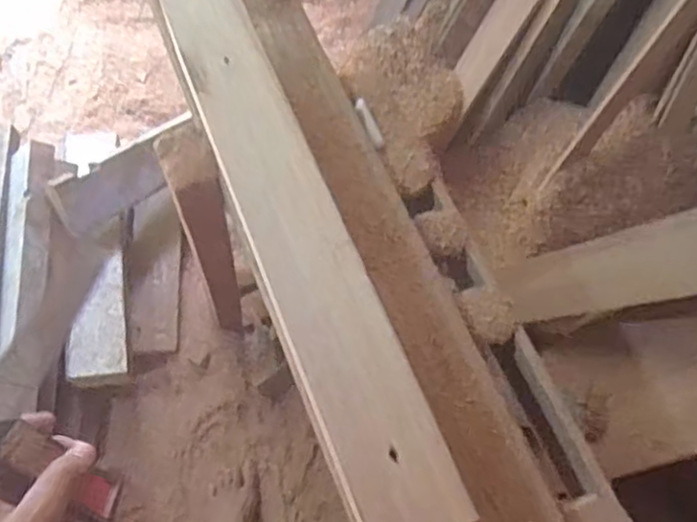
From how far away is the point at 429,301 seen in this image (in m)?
0.59

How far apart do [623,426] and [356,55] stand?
81.4 cm

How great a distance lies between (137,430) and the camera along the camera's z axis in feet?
4.09

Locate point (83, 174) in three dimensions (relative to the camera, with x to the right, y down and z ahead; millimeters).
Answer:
(-503, -164, 1211)

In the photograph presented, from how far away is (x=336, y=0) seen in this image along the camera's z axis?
1606 millimetres

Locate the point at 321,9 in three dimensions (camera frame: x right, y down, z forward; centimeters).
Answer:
(-6.7, -61.5, 159.8)

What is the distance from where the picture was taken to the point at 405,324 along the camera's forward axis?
1.920 ft

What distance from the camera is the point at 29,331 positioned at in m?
1.16

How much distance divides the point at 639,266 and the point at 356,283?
0.48 meters

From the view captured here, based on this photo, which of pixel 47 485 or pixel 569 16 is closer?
pixel 47 485

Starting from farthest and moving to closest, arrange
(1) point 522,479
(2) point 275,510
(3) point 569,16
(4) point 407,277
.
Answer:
1. (2) point 275,510
2. (3) point 569,16
3. (4) point 407,277
4. (1) point 522,479

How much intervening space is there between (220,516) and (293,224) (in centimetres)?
86.8

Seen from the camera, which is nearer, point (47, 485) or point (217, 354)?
point (47, 485)

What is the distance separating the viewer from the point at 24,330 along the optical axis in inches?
45.45

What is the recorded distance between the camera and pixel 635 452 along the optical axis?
36.88 inches

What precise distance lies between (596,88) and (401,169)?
0.56 meters

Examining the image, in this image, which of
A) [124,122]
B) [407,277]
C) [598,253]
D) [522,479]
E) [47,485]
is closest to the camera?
[47,485]

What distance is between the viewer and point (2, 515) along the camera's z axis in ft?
1.31

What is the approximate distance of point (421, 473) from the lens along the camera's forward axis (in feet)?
1.50

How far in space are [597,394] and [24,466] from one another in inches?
31.69

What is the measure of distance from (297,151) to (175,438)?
867 millimetres

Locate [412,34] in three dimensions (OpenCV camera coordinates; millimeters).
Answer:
(117, -420, 1220)

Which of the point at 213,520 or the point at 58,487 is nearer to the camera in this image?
the point at 58,487
